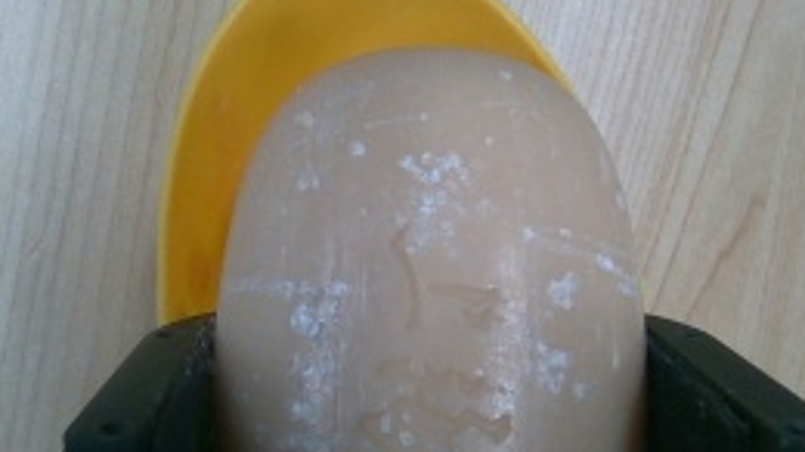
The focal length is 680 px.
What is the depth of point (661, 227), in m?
0.158
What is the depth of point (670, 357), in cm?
8.3
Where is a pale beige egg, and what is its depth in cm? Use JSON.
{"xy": [435, 348], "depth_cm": 7.2}
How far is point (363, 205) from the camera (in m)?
0.077
